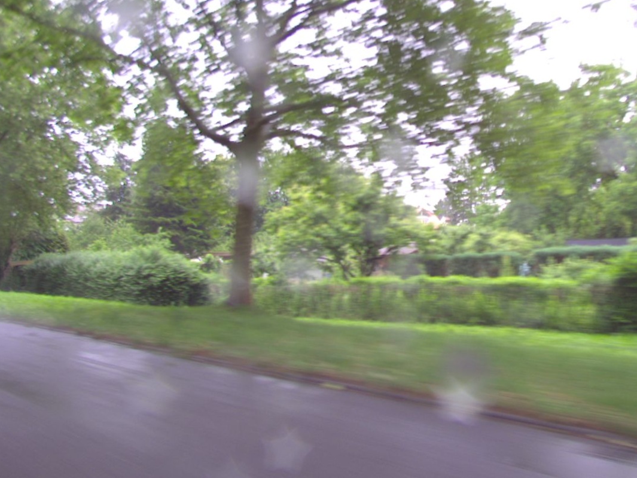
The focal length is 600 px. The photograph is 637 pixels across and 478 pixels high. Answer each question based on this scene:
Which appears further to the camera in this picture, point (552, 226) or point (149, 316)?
point (552, 226)

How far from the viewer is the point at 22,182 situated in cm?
4300

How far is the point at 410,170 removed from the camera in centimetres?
1974

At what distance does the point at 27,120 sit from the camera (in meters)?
35.7

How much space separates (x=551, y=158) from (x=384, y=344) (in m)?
8.48

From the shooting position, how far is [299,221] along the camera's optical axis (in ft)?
92.5

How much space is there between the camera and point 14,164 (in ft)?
123

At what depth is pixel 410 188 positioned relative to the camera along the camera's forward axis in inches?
781

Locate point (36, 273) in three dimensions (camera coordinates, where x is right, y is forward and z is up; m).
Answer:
(-18.84, 43.70, -2.31)

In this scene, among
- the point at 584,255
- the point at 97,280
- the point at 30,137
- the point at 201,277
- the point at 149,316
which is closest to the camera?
the point at 149,316

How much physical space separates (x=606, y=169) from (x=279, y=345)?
140ft

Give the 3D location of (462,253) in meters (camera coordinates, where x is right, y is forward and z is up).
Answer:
(7.76, 31.50, -0.76)

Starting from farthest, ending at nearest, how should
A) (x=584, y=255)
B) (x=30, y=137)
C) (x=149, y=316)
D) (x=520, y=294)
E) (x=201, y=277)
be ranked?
(x=30, y=137), (x=201, y=277), (x=584, y=255), (x=520, y=294), (x=149, y=316)

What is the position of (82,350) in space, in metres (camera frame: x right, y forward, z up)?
(-3.89, 10.65, -1.82)

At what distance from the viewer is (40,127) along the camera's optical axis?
40.8m

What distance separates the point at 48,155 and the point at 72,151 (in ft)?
5.08

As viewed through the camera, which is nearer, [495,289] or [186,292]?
[495,289]

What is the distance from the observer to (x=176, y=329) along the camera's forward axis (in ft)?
39.0

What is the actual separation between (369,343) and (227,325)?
341cm

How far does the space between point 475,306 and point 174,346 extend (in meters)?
13.8

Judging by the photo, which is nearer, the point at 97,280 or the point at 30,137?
the point at 97,280

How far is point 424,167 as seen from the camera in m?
17.4

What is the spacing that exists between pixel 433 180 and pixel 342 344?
11.6 meters
